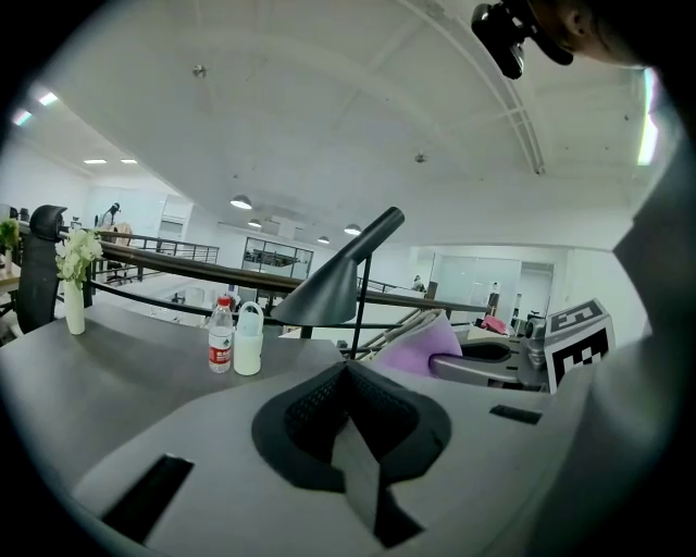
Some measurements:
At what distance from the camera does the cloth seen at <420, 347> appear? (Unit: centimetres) About 18 centimetres.
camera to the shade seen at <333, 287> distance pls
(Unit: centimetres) Approximately 27 centimetres.
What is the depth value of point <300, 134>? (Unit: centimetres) About 225 centimetres from the camera.
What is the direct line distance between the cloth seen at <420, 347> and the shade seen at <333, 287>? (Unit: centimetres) 16 centimetres or so.
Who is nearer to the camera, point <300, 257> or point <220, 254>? Point <220, 254>.
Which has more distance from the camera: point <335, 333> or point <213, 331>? That would be point <335, 333>.
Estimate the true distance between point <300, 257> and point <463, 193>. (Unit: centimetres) About 577 centimetres apart.
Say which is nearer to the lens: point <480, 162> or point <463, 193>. Closer: point <480, 162>
